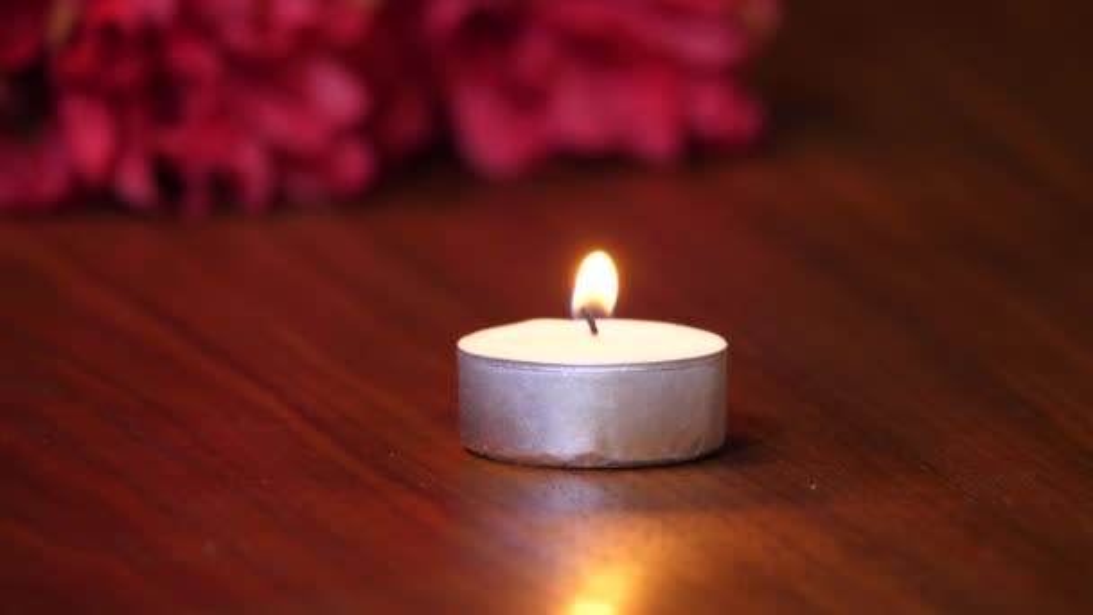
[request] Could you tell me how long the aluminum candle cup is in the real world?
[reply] 4 centimetres
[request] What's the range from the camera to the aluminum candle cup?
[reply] 44 centimetres
